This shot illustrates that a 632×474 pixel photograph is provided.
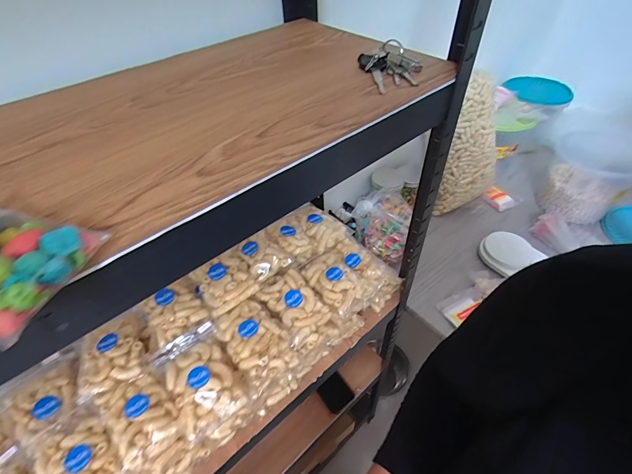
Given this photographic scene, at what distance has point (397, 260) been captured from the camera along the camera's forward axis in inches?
33.00

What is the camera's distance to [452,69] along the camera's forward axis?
1.229 feet

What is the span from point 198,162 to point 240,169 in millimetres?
38

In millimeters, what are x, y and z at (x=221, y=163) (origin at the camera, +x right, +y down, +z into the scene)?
(-75, -58, 269)

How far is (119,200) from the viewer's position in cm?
24.2

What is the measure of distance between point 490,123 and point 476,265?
0.384 m

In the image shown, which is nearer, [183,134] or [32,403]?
[183,134]

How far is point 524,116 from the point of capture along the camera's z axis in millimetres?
1052

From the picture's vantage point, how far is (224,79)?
0.379m

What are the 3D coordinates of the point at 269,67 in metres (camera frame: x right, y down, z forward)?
(-0.055, -0.199, 0.400)

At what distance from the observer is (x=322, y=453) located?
1.060 m

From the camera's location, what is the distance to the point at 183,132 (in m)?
0.305

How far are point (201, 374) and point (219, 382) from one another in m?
0.027

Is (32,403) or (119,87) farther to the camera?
(32,403)

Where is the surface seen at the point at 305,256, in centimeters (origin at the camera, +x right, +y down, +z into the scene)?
(-2.0, 3.7, 63.7)

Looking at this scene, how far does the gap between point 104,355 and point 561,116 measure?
4.454 feet

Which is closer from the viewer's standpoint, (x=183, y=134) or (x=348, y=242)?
(x=183, y=134)

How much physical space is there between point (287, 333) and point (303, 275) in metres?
0.121

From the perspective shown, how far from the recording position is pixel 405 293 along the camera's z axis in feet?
2.336

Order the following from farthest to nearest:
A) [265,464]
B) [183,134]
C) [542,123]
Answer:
[542,123]
[265,464]
[183,134]

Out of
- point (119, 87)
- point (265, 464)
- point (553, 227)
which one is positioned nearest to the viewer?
point (119, 87)

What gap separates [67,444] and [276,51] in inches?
22.24

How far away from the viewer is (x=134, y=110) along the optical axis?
0.339m
